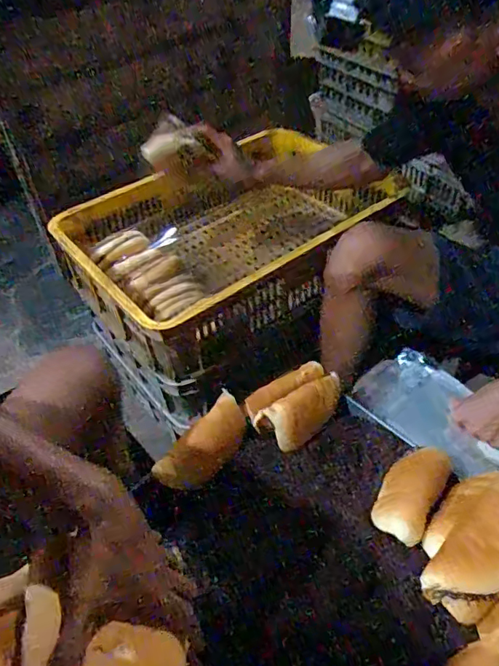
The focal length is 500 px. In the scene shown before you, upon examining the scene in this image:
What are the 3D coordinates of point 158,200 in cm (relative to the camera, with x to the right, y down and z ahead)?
(-19.3, -28.1, 106.7)

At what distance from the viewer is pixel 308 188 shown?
115.3 centimetres

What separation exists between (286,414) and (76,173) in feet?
2.212

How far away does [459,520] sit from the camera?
592 mm

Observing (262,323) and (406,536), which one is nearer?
(406,536)

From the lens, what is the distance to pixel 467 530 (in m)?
0.569

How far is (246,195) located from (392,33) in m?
0.426

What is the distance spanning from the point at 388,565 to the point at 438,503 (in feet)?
0.329

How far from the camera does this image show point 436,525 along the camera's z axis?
0.599 meters

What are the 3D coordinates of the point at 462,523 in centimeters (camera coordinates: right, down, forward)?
(24.7, 22.1, 58.6)

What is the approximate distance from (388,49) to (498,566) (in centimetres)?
95.5

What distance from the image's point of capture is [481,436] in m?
0.709

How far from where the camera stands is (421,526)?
60.6 cm

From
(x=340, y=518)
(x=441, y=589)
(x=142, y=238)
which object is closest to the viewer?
(x=441, y=589)

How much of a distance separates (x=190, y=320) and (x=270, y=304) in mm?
171

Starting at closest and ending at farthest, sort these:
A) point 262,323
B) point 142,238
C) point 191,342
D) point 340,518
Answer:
point 340,518 → point 191,342 → point 262,323 → point 142,238

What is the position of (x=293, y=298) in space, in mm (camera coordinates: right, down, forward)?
(83, -65, 947)

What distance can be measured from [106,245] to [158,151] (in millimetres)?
213

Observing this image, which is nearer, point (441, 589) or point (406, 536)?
point (441, 589)

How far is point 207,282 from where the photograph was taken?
0.918 metres

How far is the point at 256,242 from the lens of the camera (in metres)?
1.136

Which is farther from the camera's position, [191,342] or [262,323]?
[262,323]

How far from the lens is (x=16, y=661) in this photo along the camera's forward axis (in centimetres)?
37.2
